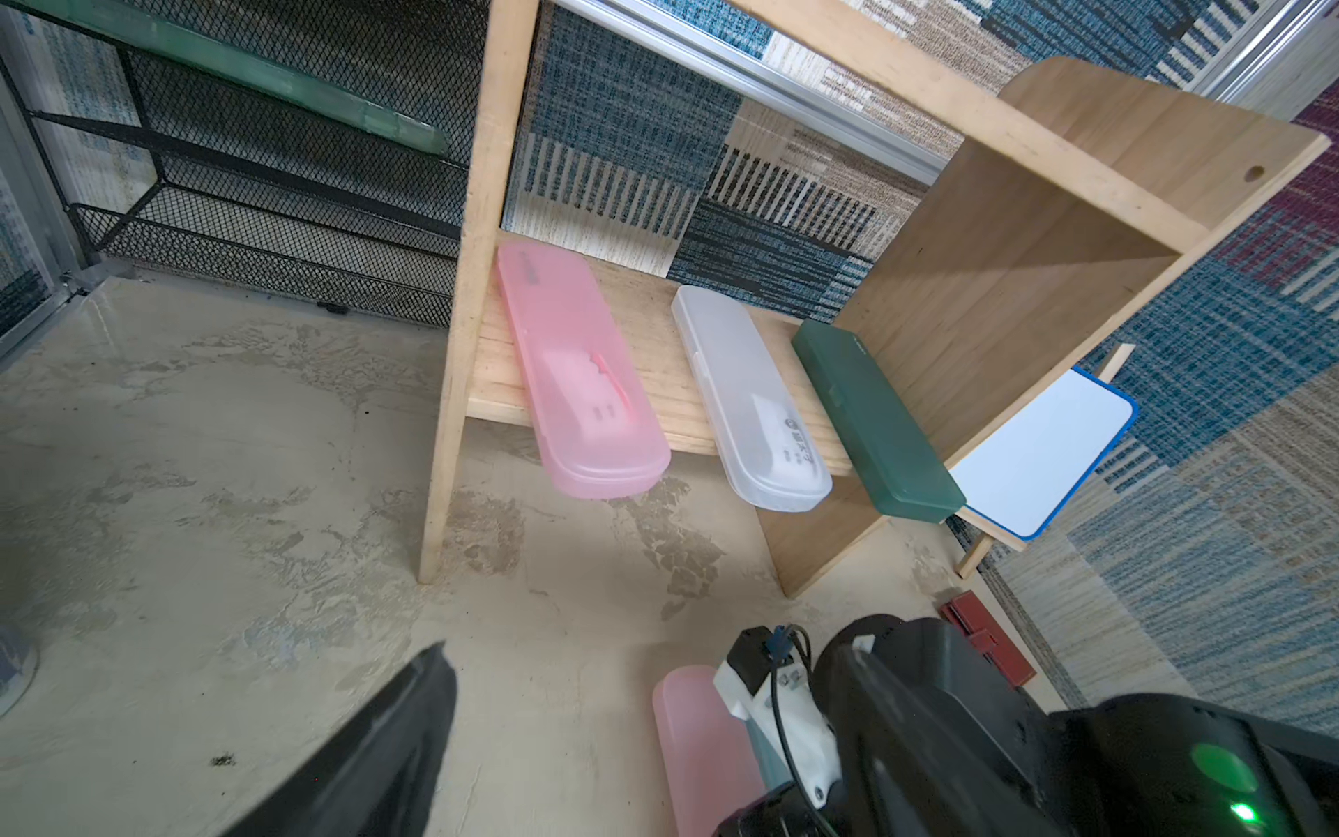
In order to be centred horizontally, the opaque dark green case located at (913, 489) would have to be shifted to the left.
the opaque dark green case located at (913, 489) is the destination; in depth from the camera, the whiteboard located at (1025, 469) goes closer
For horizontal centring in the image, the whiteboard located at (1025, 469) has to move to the left.
